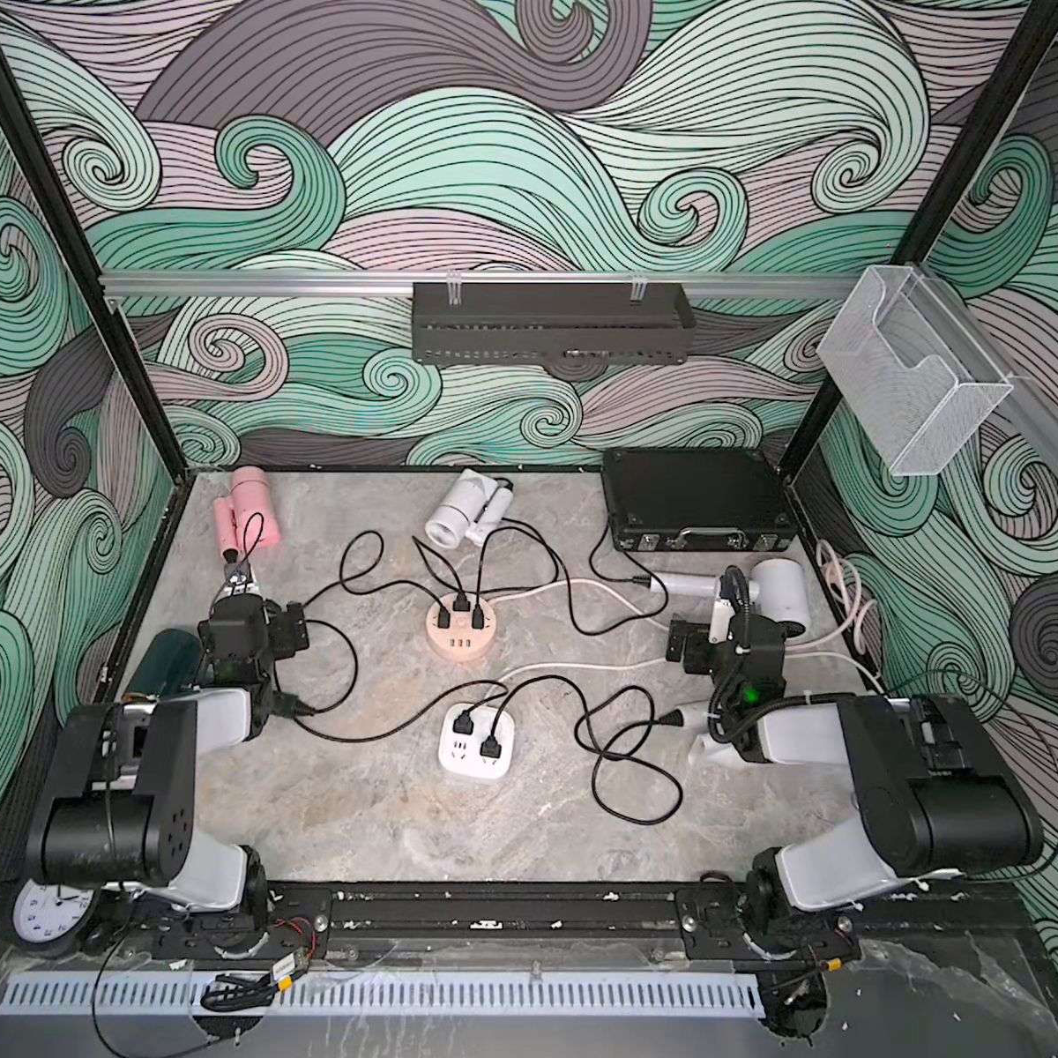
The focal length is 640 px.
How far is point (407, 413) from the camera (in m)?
1.187
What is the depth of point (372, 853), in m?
0.805
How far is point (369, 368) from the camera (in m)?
1.113
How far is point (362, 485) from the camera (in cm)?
121.5
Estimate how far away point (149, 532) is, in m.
1.180
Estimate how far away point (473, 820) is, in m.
0.830
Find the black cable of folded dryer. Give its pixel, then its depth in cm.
(461, 602), 99.0 cm
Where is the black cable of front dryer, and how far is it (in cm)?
(677, 717), 89.1 cm
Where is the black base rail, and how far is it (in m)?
(306, 924), 0.741 m
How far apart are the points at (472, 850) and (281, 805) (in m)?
0.256
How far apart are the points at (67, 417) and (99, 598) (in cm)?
28.4
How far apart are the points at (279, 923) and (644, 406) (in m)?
0.978
